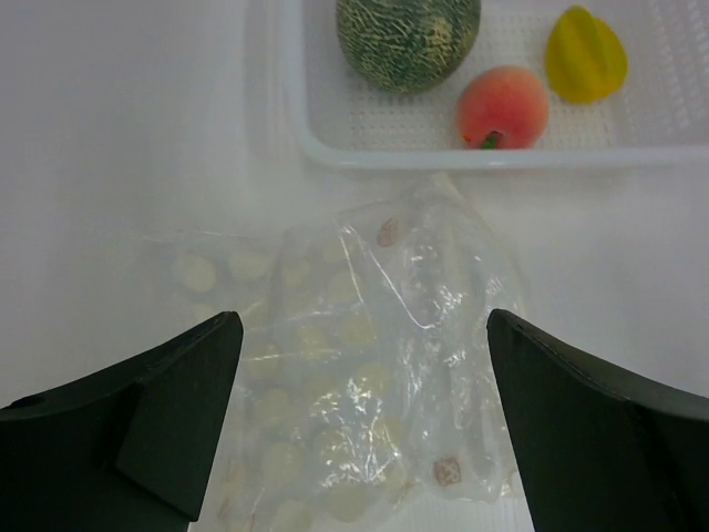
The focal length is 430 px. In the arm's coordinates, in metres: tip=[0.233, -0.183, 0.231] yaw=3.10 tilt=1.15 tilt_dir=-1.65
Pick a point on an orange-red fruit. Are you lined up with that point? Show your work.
Orange-red fruit: pixel (503, 105)
Where the gripper would land if it went straight down: (344, 361)
Error right in the picture ≈ 0.122 m
Error up in the picture ≈ 0.195 m
Picture right, in the arm's axes = (cos(yaw), sin(yaw)) = (cos(3.10), sin(3.10)) = (-0.999, 0.042)
Picture up, in the arm's axes = (-sin(yaw), cos(yaw)) = (-0.042, -0.999)
Move = error right * picture right + error up * picture up = 0.122 * (-0.999, 0.042) + 0.195 * (-0.042, -0.999) = (-0.130, -0.190) m
Goal = tip + move = (0.233, -0.183) + (-0.130, -0.190) = (0.103, -0.373) m
Length of the move = sqrt((-0.130)^2 + (-0.190)^2) = 0.230 m
Lined up (within 0.02 m)? 0.230 >= 0.02, so no
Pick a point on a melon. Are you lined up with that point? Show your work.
Melon: pixel (404, 44)
Where the gripper would land if it went straight down: (344, 361)
Error right in the picture ≈ 0.041 m
Error up in the picture ≈ 0.229 m
Picture right, in the arm's axes = (cos(yaw), sin(yaw)) = (cos(3.10), sin(3.10)) = (-0.999, 0.042)
Picture up, in the arm's axes = (-sin(yaw), cos(yaw)) = (-0.042, -0.999)
Move = error right * picture right + error up * picture up = 0.041 * (-0.999, 0.042) + 0.229 * (-0.042, -0.999) = (-0.051, -0.227) m
Goal = tip + move = (0.233, -0.183) + (-0.051, -0.227) = (0.182, -0.410) m
Length of the move = sqrt((-0.051)^2 + (-0.227)^2) = 0.233 m
Lined up (within 0.02 m)? 0.233 >= 0.02, so no
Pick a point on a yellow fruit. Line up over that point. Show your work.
Yellow fruit: pixel (584, 58)
Where the gripper would land if it went straight down: (344, 361)
Error right in the picture ≈ 0.213 m
Error up in the picture ≈ 0.267 m
Picture right, in the arm's axes = (cos(yaw), sin(yaw)) = (cos(3.10), sin(3.10)) = (-0.999, 0.042)
Picture up, in the arm's axes = (-sin(yaw), cos(yaw)) = (-0.042, -0.999)
Move = error right * picture right + error up * picture up = 0.213 * (-0.999, 0.042) + 0.267 * (-0.042, -0.999) = (-0.224, -0.258) m
Goal = tip + move = (0.233, -0.183) + (-0.224, -0.258) = (0.009, -0.441) m
Length of the move = sqrt((-0.224)^2 + (-0.258)^2) = 0.342 m
Lined up before the move (within 0.02 m)? 0.342 >= 0.02, so no
